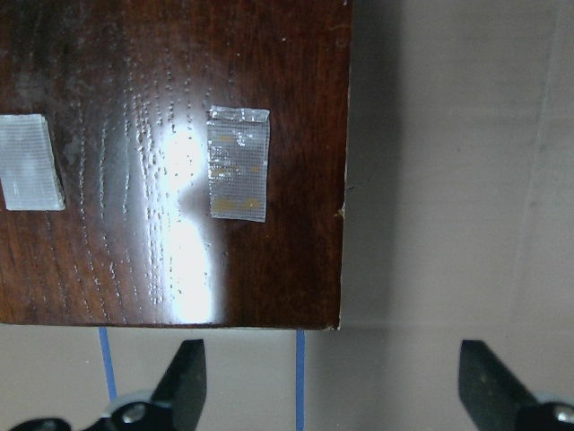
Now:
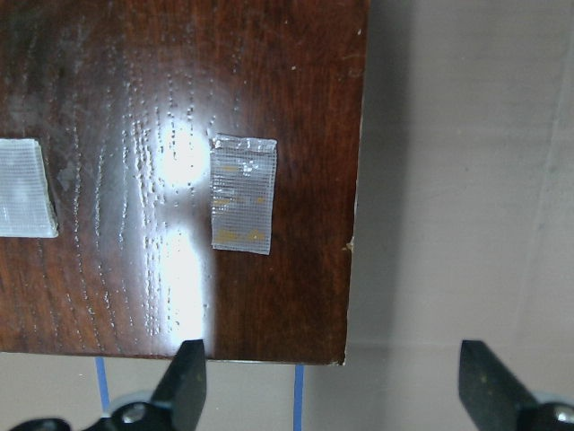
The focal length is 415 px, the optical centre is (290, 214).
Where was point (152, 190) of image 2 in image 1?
[153, 162]
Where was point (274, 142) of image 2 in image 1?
[267, 112]
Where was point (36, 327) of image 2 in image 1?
[45, 299]
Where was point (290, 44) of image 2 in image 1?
[279, 18]
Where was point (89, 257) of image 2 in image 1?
[94, 228]
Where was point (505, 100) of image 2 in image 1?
[494, 80]
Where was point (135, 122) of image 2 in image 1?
[136, 96]
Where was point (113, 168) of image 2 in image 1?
[116, 141]
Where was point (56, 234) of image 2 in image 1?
[62, 207]
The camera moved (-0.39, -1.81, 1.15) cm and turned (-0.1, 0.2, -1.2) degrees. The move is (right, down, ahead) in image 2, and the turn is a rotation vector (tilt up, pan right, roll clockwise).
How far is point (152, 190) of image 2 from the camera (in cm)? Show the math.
Match in image 1: (153, 162)
Lens distortion: small
Without the rotation = (153, 162) rotated by (0.1, -0.2, 1.2) degrees = (152, 158)
Disparity in y = 158 - 190 = -32 px
Pixels from centre = 158 - 214 = -56 px
Depth = (focal length × move down - pixels from centre × move ahead) / disparity = (415 × (-1.81) - (-56) × 1.15) / (-32) = (-751.15 - (-64.4)) / (-32) = -686.75 / (-32) = 21.5 cm
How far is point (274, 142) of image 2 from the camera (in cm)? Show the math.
Match in image 1: (267, 112)
Lens distortion: small
Without the rotation = (267, 112) rotated by (0.1, -0.2, 1.2) degrees = (268, 111)
Disparity in y = 111 - 142 = -31 px
Pixels from centre = 111 - 214 = -103 px
Depth = (focal length × move down - pixels from centre × move ahead) / disparity = (415 × (-1.81) - (-103) × 1.15) / (-31) = (-751.15 - (-118.45)) / (-31) = -632.7 / (-31) = 20.4 cm
